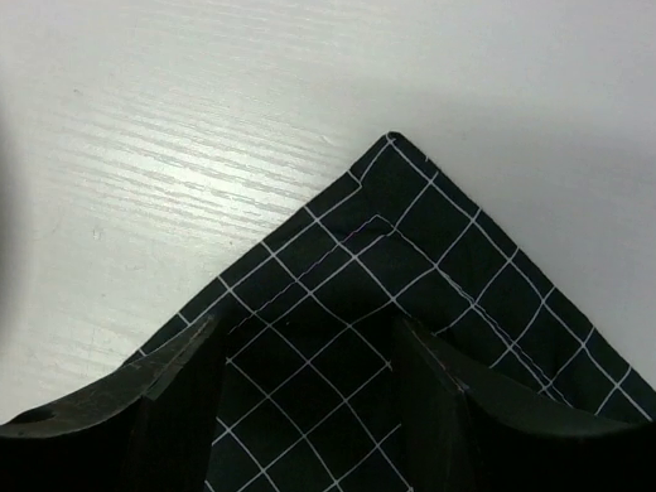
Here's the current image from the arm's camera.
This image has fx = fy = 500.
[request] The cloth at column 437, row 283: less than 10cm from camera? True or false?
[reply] False.
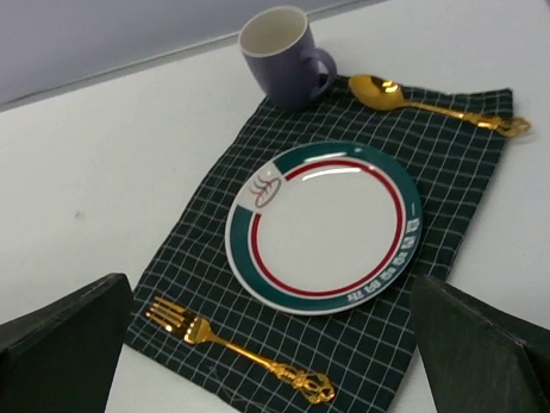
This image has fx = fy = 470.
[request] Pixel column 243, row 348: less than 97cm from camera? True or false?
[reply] True.
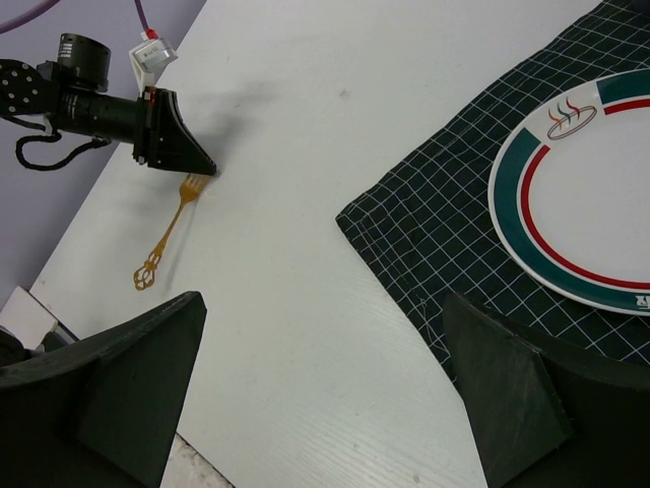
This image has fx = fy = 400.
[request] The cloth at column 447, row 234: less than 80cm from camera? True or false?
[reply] True.
